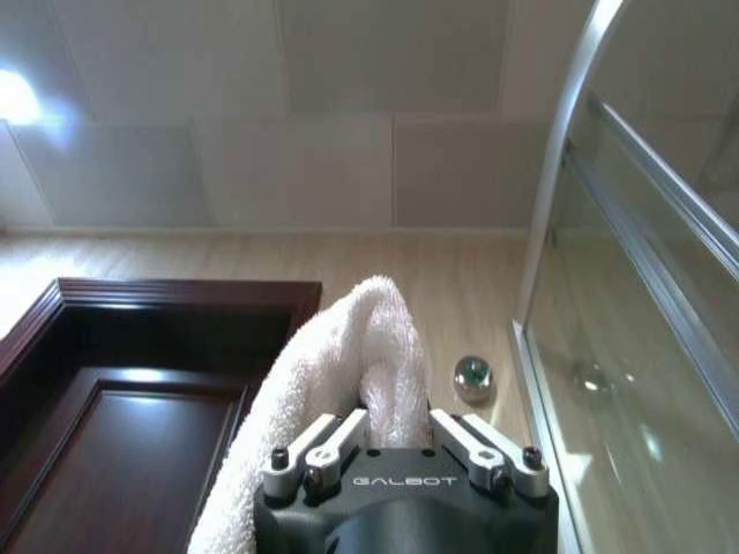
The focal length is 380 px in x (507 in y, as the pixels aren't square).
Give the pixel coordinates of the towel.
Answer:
[345,382]

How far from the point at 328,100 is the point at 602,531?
39.19 inches

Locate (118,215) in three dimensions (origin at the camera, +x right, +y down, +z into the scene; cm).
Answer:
(-91.7, -18.1, 132.5)

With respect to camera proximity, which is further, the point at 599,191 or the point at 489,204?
the point at 489,204

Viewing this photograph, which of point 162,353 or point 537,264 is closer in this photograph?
point 537,264

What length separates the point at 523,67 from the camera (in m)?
1.01

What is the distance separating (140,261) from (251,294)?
47.4 cm

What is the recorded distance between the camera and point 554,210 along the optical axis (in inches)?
31.12

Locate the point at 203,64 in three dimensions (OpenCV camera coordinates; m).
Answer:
(-0.489, -0.469, 1.061)

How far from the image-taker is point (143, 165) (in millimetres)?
1226

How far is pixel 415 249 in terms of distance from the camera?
4.017ft

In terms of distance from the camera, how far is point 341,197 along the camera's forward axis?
1237 mm

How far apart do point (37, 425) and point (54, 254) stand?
541 mm

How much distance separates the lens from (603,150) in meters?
0.63

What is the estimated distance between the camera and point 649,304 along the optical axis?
519mm

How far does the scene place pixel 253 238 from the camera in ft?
4.29

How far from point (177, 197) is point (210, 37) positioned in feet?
1.45
